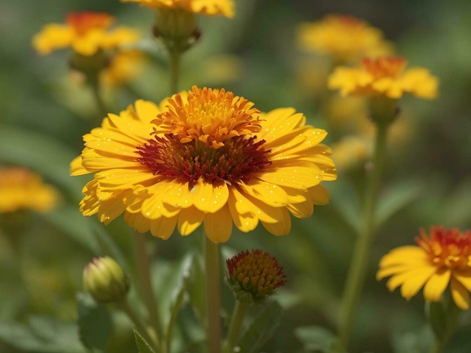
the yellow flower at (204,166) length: 65 millimeters
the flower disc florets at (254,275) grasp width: 15 millimeters
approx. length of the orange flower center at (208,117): 27 millimeters
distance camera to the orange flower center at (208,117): 229 millimeters
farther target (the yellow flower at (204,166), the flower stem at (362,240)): The flower stem
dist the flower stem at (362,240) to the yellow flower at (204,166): 87 millimeters
